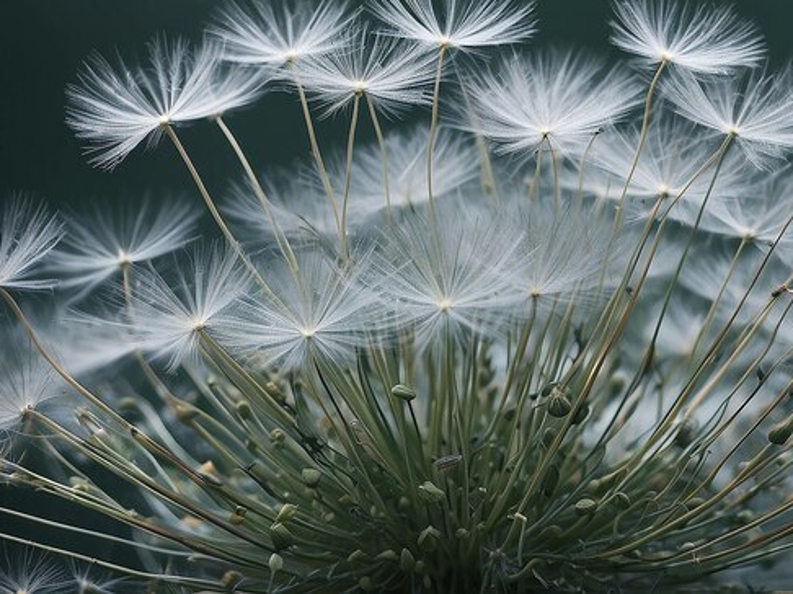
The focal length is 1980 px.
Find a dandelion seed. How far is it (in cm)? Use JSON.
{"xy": [152, 97], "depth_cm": 10.0}
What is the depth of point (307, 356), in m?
0.092
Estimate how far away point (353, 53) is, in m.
0.100
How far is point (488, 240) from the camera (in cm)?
9.2
